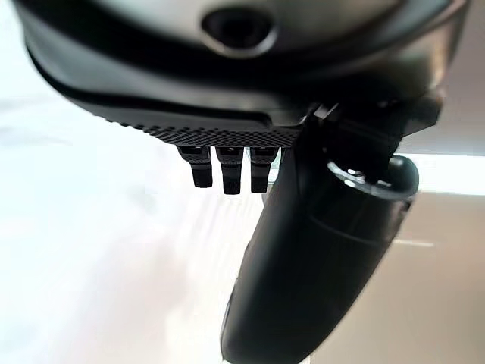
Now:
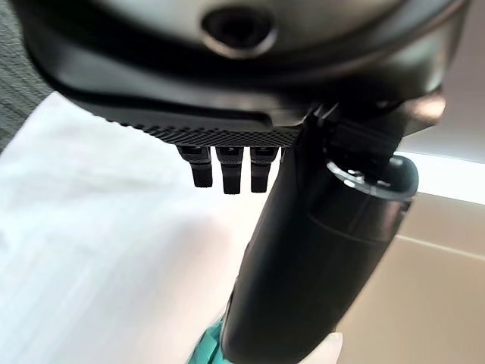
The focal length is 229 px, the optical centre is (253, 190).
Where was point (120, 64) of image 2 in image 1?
on the gripper
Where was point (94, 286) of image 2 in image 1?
out of view
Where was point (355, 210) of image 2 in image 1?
on the gripper
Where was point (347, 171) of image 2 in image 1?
on the gripper
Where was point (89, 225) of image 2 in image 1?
out of view
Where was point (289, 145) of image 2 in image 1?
on the gripper
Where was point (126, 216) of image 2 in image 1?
out of view
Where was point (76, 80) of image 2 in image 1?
on the gripper
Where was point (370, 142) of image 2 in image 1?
on the gripper
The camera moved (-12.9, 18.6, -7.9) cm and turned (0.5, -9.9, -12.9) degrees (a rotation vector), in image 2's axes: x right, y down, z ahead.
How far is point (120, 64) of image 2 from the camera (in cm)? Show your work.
In image 1: it moves with the camera, so can't triangulate
Depth: about 4.7 cm
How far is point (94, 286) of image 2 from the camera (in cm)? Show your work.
In image 1: out of view, so can't triangulate
Depth: about 20.7 cm
